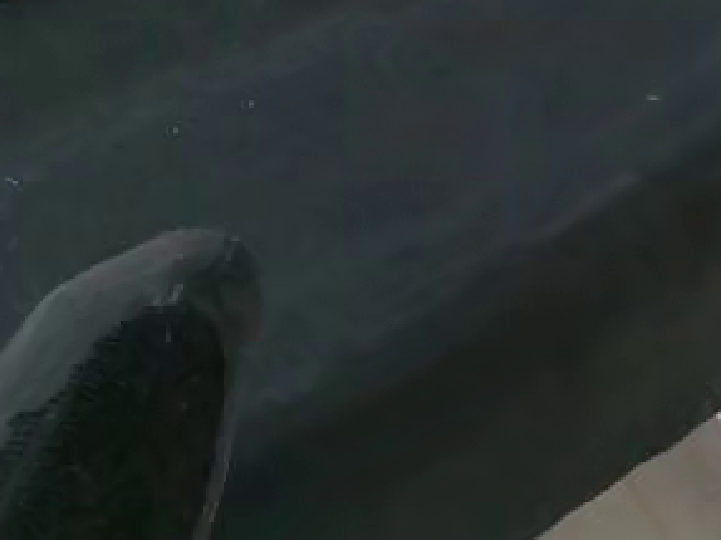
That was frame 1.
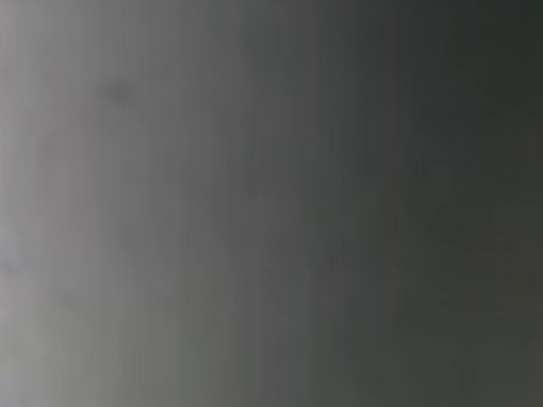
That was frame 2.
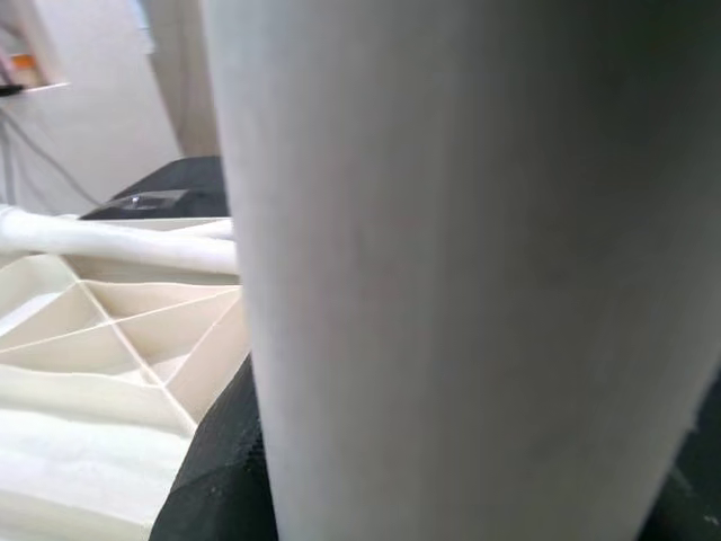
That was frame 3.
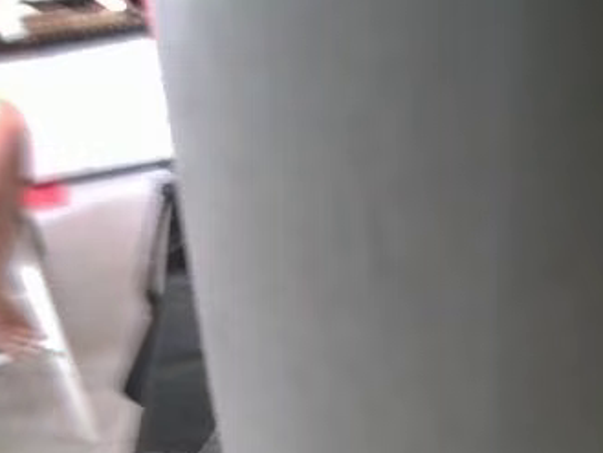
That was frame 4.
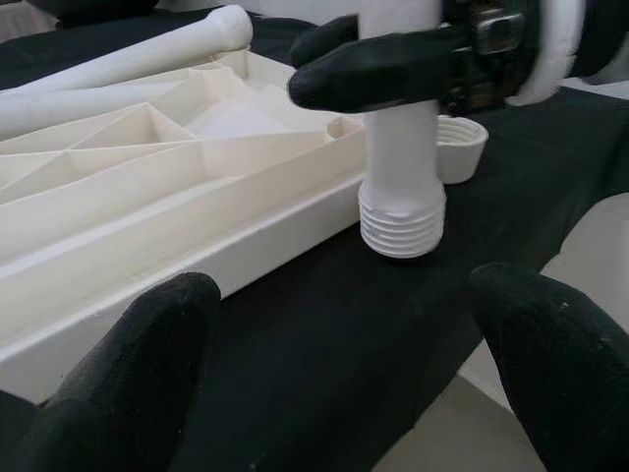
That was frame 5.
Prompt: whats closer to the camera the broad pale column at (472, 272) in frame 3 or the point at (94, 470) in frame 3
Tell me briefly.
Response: Pretty sure it's the broad pale column at (472, 272) in frame 3.

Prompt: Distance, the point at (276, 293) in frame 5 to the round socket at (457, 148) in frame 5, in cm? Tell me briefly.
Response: It comes to 18.5 cm.

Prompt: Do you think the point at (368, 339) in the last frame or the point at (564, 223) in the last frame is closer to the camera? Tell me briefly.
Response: The point at (368, 339) in the last frame, it seems.

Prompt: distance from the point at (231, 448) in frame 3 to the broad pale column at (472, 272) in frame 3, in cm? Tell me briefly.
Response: They're about 4.0 cm apart.

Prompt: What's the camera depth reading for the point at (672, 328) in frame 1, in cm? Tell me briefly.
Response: Around 25.4 cm.

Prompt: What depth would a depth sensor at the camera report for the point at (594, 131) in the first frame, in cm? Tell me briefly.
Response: Roughly 22.8 cm.

